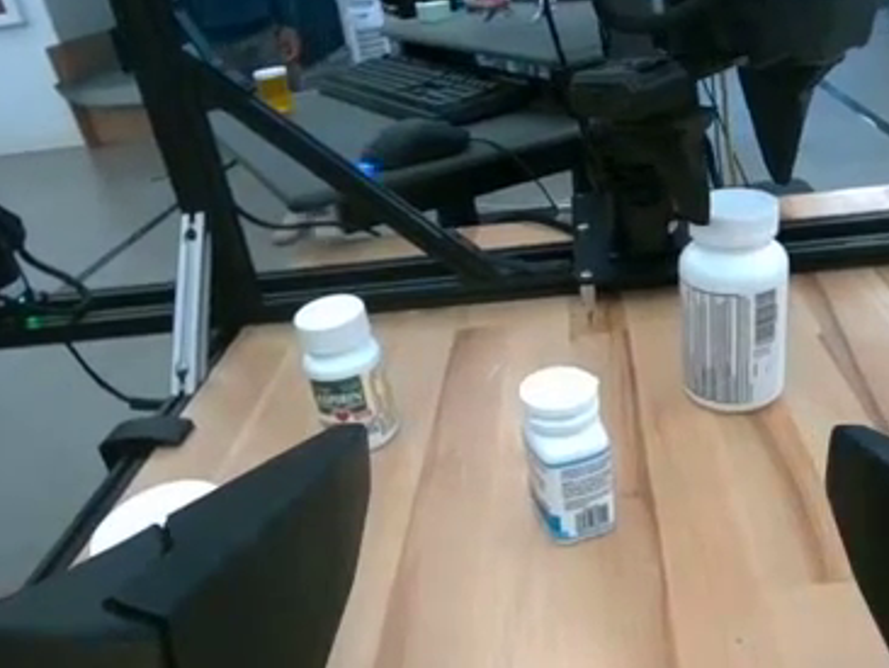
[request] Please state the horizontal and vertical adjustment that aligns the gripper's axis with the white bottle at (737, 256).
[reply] Move the gripper 10.6 cm right and 7.1 cm down.
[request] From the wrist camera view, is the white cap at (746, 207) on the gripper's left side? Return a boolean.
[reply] False
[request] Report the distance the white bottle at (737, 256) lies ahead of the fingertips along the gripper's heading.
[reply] 34.5 cm more.
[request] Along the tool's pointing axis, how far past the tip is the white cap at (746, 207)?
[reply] Estimated 35.3 cm.
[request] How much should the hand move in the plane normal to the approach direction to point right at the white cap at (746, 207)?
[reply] The sideways and vertical offset from the gripper's axis to the white cap at (746, 207) is 11.1 cm right and 4.4 cm down.
